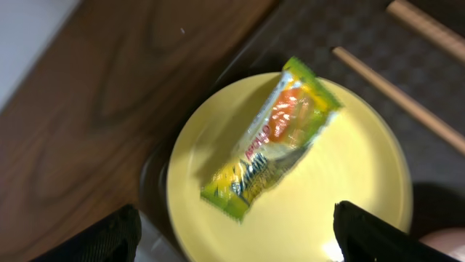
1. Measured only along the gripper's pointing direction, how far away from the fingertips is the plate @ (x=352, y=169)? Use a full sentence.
In the gripper's forward direction, the gap from the tips to the plate measures 89 mm.
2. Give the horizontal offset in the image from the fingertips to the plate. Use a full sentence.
The TCP must translate sideways to align with the plate, by 98 mm to the right.
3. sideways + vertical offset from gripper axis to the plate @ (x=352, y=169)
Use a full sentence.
The sideways and vertical offset from the gripper's axis to the plate @ (x=352, y=169) is 98 mm to the right and 41 mm down.
